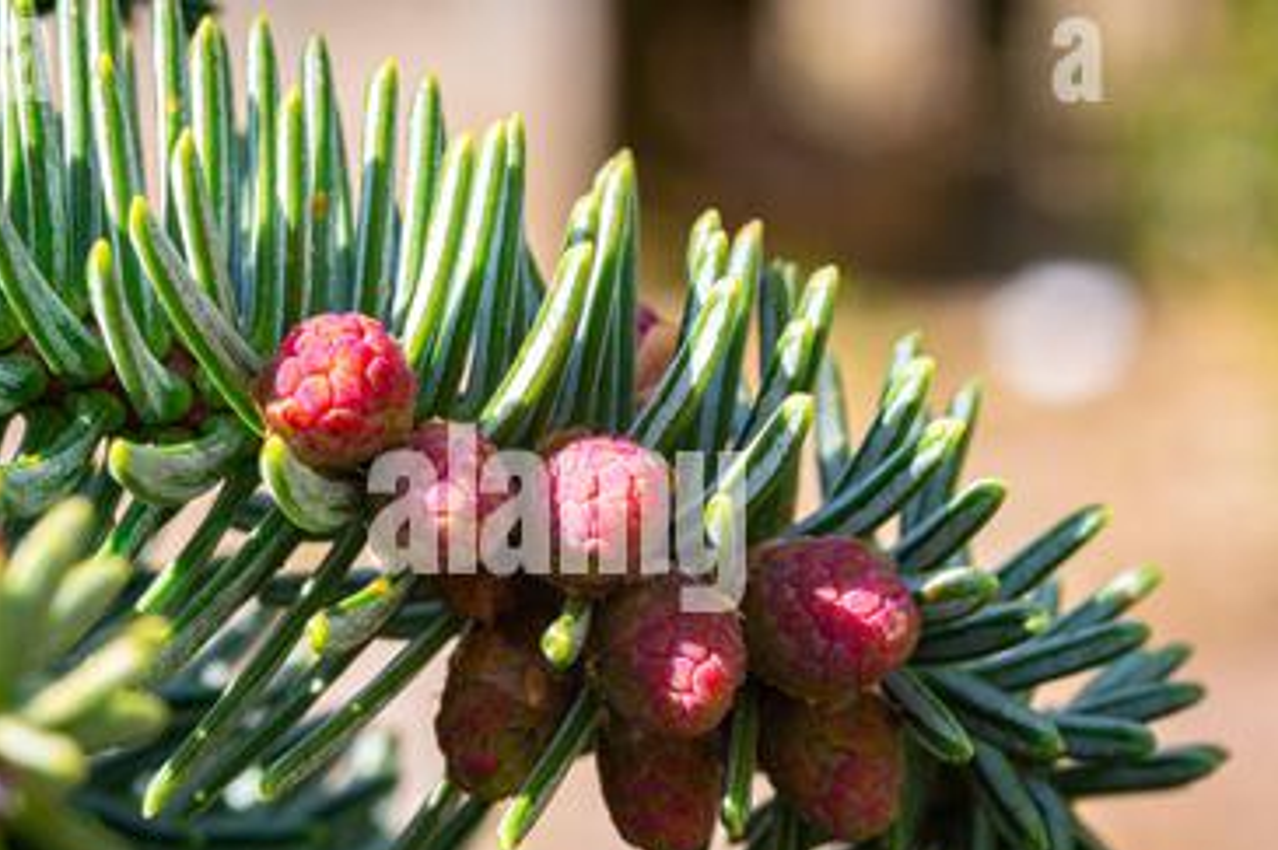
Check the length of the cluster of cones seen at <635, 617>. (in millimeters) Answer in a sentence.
Based on the photo, the length of the cluster of cones seen at <635, 617> is estimated at 34 mm.
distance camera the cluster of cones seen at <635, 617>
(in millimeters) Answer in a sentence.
Measured from the camera, the cluster of cones seen at <635, 617> is 158 mm away.
